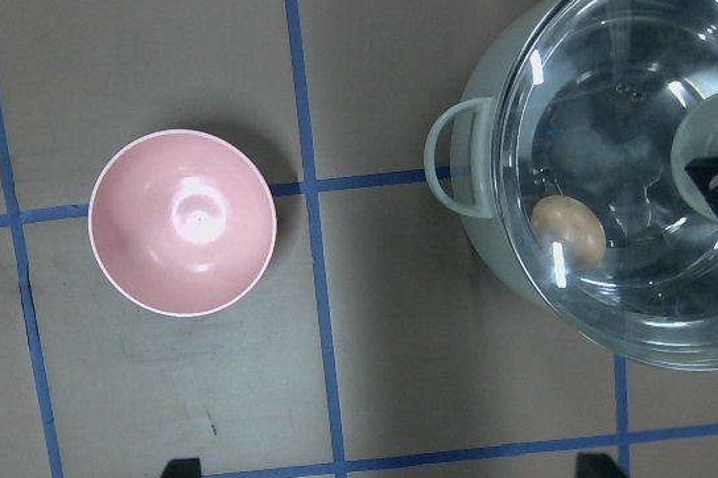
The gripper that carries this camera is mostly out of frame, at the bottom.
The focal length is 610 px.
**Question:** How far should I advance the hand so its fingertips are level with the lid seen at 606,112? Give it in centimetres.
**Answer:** 29.6 cm

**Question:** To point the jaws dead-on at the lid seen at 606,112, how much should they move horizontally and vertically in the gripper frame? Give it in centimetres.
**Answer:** 18.3 cm to the right; 12.7 cm up

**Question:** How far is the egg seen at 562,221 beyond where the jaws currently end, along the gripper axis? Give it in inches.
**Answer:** 10.3 in

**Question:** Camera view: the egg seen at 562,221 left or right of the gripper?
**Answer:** right

